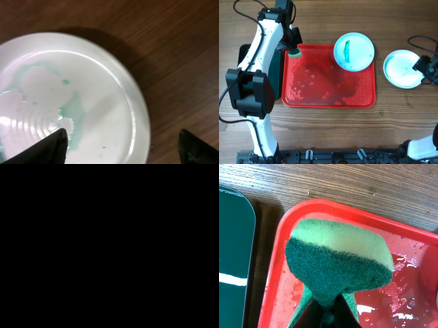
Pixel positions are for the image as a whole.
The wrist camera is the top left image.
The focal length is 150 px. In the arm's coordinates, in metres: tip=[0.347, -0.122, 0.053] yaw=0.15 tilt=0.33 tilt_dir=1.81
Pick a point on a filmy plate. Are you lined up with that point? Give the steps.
Filmy plate: pixel (65, 100)
Where the gripper would land: (124, 110)
Gap right in the image ≈ -0.061 m
Gap up in the image ≈ 0.008 m
Image right, in the arm's axes = (cos(yaw), sin(yaw)) = (cos(0.15), sin(0.15)) = (0.989, 0.149)
Image up, in the arm's axes = (-sin(yaw), cos(yaw)) = (-0.149, 0.989)
Move = gap right · image right + gap up · image up = -0.061 · (0.989, 0.149) + 0.008 · (-0.149, 0.989) = (-0.062, -0.001) m
New position = tip + move = (0.347, -0.122) + (-0.062, -0.001) = (0.285, -0.123) m
Length of the move = √((-0.062)² + (-0.001)²) = 0.062 m
Lined up (within 0.02 m)? 0.062 ≥ 0.02, so no
